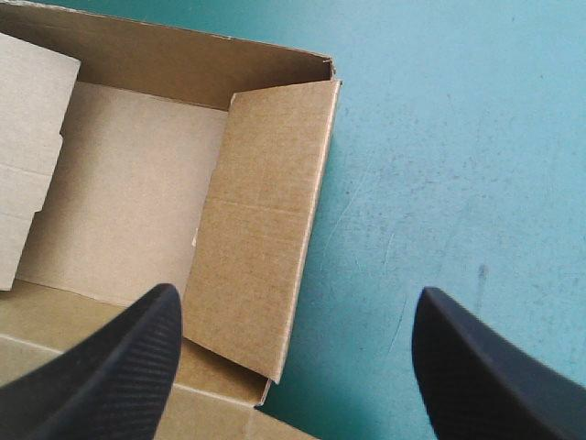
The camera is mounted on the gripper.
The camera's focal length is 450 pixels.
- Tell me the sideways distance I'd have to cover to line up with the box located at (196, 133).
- Left: 8.5 cm.
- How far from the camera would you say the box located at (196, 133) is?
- Approx. 39.2 cm.
